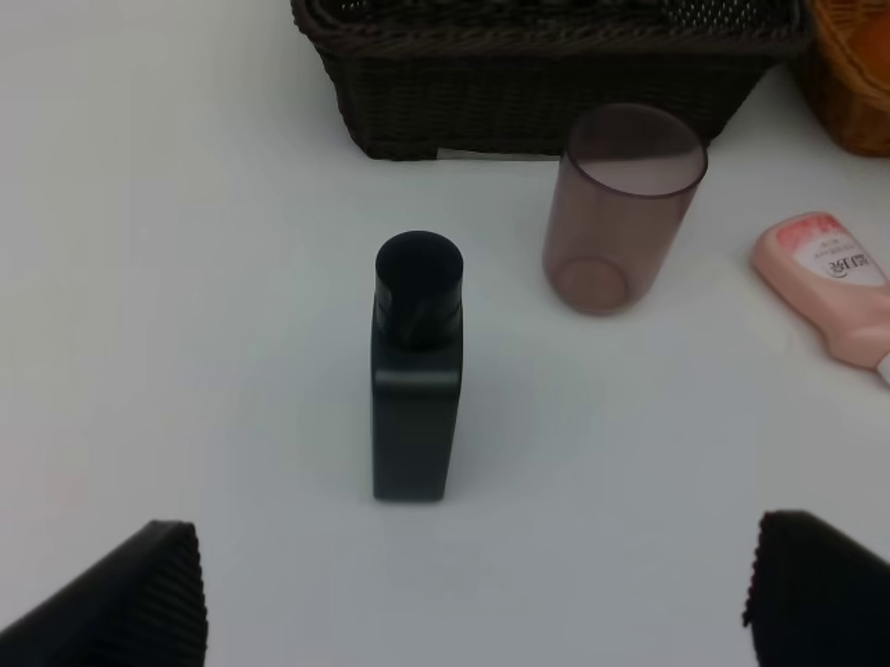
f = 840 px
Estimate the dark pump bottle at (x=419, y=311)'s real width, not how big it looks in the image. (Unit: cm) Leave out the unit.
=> 3.2
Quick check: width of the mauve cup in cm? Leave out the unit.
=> 6.2
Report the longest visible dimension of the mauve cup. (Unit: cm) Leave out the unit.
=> 11.2
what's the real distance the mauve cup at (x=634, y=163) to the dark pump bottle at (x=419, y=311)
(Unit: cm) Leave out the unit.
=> 18.6
